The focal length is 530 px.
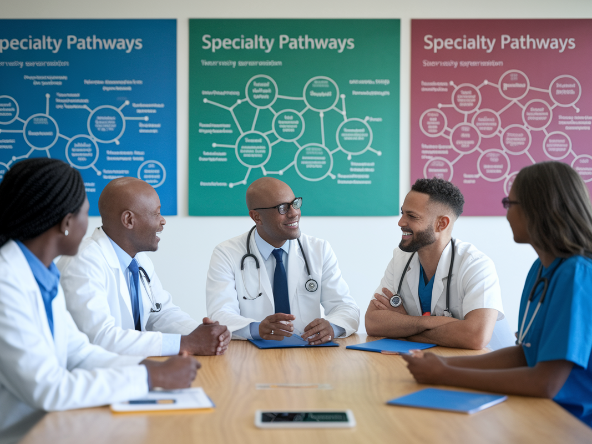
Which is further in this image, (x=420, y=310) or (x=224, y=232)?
(x=224, y=232)

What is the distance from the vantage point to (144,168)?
3.80 metres

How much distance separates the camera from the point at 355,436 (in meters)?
1.21

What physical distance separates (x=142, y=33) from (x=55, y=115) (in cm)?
87

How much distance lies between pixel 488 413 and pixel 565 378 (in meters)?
0.28

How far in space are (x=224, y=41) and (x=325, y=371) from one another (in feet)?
9.08

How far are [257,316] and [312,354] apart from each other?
77 centimetres

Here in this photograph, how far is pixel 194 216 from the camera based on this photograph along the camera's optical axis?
12.6 feet

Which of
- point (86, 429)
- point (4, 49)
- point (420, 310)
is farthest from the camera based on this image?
point (4, 49)

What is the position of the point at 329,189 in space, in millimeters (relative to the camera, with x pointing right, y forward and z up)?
(245, 3866, 236)

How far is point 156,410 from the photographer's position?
4.41ft

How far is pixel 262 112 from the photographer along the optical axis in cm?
385

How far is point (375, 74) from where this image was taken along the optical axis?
386 cm

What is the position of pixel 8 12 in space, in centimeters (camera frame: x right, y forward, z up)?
(-206, 377, 150)

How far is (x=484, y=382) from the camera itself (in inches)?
60.3

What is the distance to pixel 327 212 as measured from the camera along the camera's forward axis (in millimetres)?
3862

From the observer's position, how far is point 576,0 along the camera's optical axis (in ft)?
12.9

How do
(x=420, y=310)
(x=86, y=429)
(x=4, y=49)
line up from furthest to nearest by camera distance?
(x=4, y=49) > (x=420, y=310) > (x=86, y=429)

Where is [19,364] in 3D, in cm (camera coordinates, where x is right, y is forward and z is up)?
(-68, 129, -35)

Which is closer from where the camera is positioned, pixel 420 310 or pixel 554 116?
pixel 420 310

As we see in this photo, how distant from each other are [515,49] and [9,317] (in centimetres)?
378

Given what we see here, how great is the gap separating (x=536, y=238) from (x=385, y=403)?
70 centimetres
